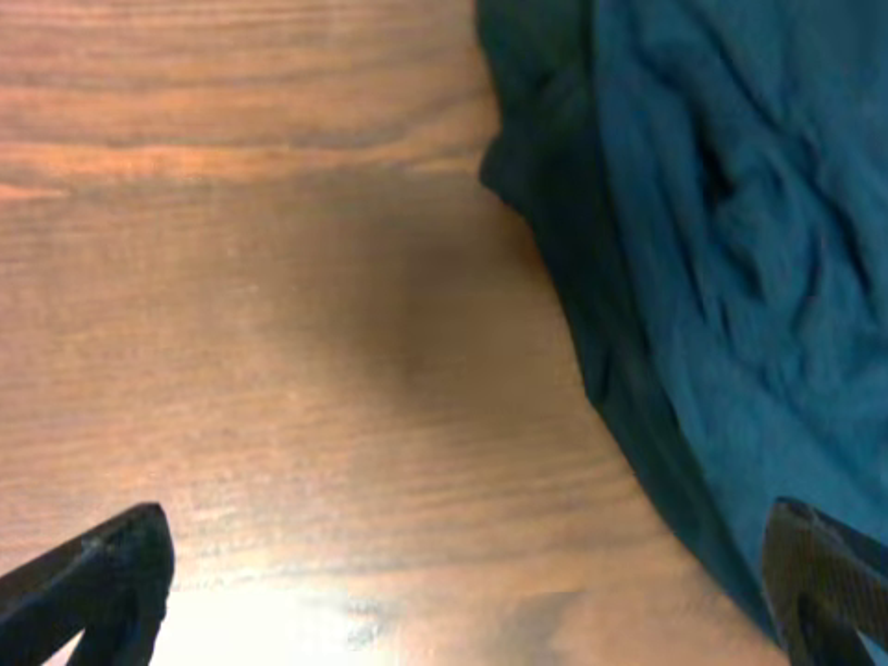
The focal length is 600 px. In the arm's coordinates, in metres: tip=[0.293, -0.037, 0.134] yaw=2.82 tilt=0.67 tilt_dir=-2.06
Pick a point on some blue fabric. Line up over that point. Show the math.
Blue fabric: pixel (837, 241)
Where the gripper would land: (412, 501)
Offset right in the picture ≈ 0.170 m
Offset up in the picture ≈ 0.104 m
Picture right, in the arm's axes = (cos(yaw), sin(yaw)) = (cos(2.82), sin(2.82)) = (-0.949, 0.316)
Picture up, in the arm's axes = (-sin(yaw), cos(yaw)) = (-0.316, -0.949)
Move = offset right × picture right + offset up × picture up = 0.170 × (-0.949, 0.316) + 0.104 × (-0.316, -0.949) = (-0.194, -0.045) m
Goal = tip + move = (0.293, -0.037) + (-0.194, -0.045) = (0.099, -0.082) m
Length of the move = √((-0.194)² + (-0.045)²) = 0.199 m
Lined up before the move (within 0.02 m)? 0.199 ≥ 0.02, so no
